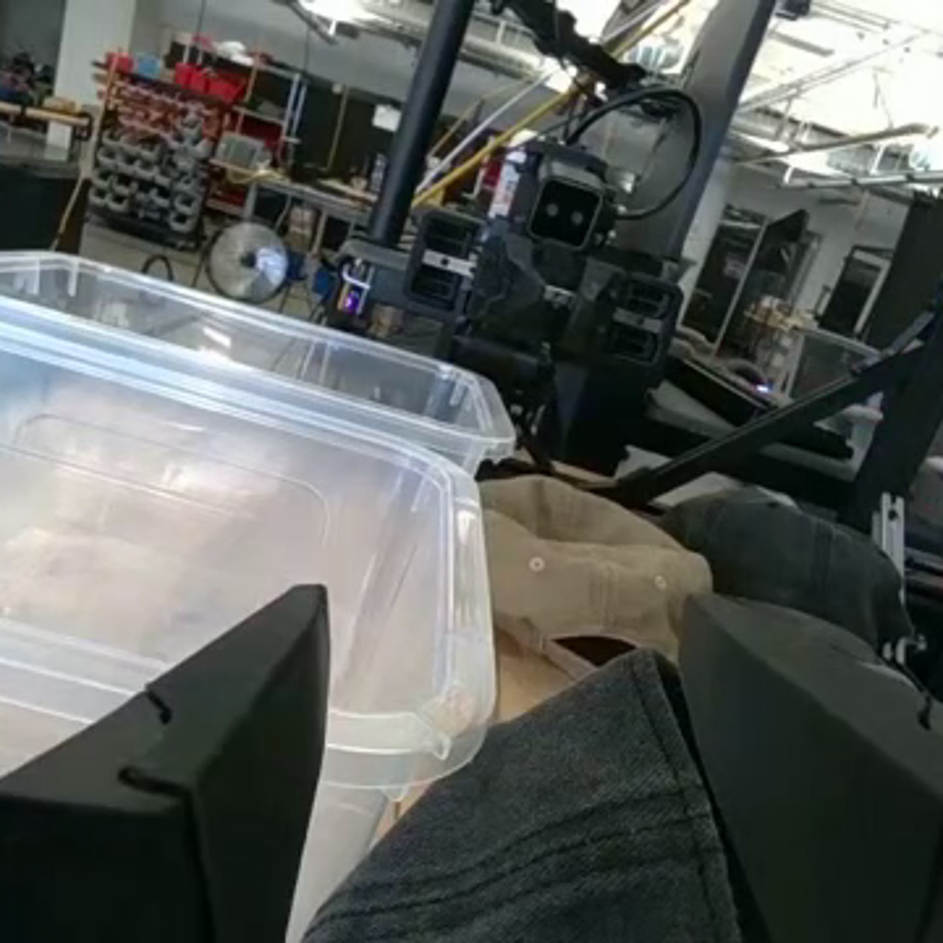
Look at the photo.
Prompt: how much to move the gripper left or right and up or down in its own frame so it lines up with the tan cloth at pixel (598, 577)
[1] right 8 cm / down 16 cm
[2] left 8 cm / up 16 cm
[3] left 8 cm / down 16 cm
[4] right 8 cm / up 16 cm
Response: 1

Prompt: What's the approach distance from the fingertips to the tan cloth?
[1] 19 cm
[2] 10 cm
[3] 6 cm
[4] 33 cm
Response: 4

